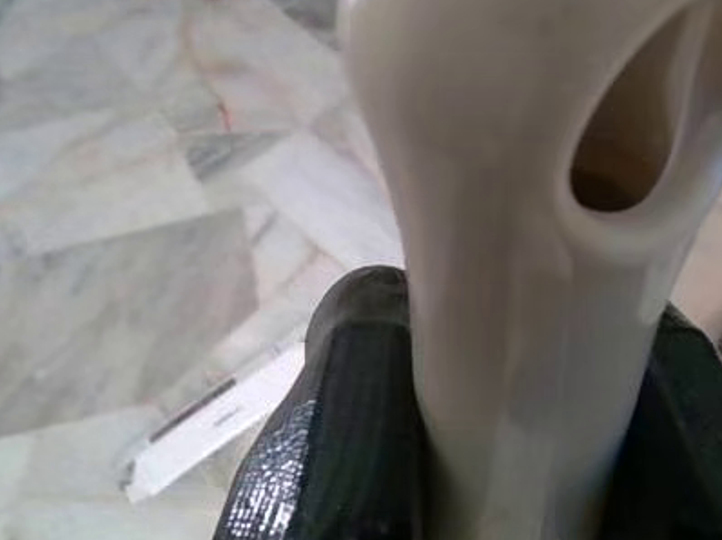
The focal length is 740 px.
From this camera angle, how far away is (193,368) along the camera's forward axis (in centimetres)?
99.8

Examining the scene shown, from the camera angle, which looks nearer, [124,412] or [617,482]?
[617,482]

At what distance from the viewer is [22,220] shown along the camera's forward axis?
122.9cm

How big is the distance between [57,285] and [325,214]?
0.407m

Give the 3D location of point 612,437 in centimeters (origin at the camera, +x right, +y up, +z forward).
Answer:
(2.3, -1.5, 6.4)

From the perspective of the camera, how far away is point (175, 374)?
1.001 meters

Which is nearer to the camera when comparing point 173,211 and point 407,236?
point 407,236

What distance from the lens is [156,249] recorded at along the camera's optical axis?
112.8cm

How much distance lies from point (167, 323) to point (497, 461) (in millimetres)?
1022

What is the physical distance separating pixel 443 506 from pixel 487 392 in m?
0.018

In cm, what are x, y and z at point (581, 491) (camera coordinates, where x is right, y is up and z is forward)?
(2.1, -2.1, 6.7)

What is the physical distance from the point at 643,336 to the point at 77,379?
106.1cm

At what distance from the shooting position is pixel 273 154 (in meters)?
1.180

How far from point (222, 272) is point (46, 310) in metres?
0.261

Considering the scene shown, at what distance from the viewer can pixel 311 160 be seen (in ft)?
3.783

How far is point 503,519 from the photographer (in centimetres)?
6.9

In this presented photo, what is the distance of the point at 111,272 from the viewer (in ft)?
3.687

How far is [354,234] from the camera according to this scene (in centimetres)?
105.5

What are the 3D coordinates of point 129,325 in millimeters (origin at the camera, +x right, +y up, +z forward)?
(-314, -76, 1061)

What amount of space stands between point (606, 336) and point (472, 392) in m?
0.012
